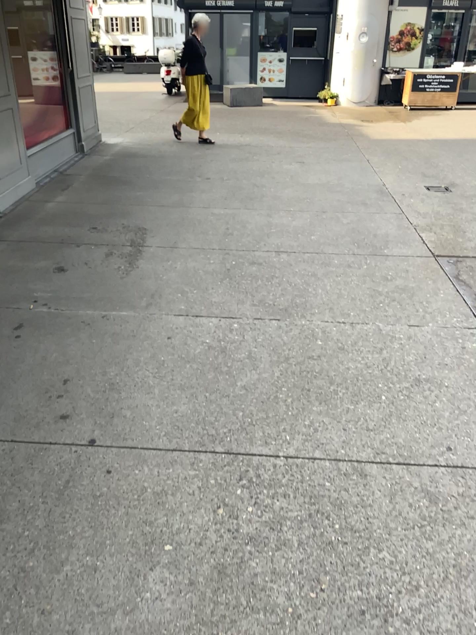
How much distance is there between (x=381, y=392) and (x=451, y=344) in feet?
2.09

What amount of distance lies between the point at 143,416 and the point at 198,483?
45 centimetres

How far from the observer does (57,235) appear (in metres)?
4.24

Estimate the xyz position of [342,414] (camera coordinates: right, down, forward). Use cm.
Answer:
(45, 44, 228)

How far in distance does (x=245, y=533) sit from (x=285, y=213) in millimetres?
3546

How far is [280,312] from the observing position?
123 inches

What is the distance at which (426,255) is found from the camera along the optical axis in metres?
3.99

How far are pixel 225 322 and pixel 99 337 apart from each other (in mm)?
696

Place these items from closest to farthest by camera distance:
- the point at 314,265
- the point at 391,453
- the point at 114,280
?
the point at 391,453 → the point at 114,280 → the point at 314,265

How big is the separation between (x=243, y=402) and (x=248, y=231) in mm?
2324

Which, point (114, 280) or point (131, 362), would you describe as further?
point (114, 280)

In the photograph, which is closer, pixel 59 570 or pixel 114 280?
pixel 59 570

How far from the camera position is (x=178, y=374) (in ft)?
8.30

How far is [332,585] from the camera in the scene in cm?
156

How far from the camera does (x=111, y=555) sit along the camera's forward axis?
1.64 m

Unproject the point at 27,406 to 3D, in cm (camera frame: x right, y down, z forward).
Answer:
(-90, 41, 229)

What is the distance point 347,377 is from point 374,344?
364 mm

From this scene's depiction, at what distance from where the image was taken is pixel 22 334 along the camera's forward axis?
284 centimetres

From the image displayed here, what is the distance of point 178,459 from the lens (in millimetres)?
2018

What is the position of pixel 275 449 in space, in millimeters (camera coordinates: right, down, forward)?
(149, 541, 2080)

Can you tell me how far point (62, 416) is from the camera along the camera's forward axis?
2.23 metres

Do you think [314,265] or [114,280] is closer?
[114,280]

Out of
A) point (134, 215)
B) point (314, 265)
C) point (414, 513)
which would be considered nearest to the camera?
point (414, 513)
